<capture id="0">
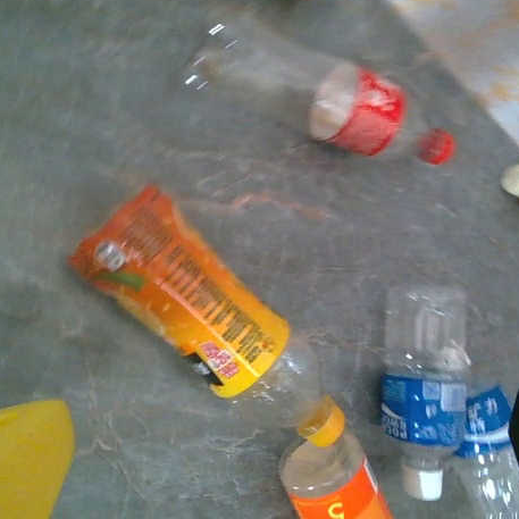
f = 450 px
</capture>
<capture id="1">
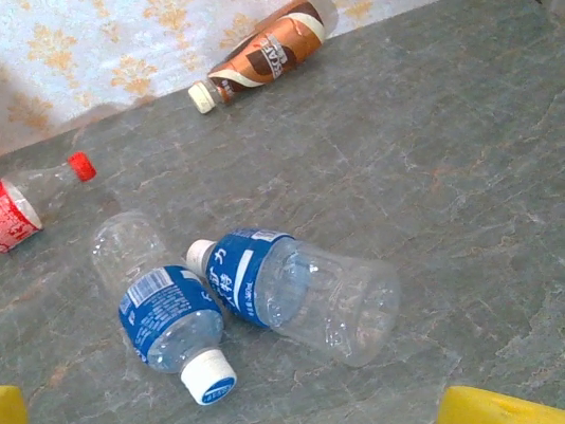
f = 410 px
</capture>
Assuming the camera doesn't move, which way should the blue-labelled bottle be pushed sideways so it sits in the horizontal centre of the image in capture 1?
Right
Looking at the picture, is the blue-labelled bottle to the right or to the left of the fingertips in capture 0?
Right
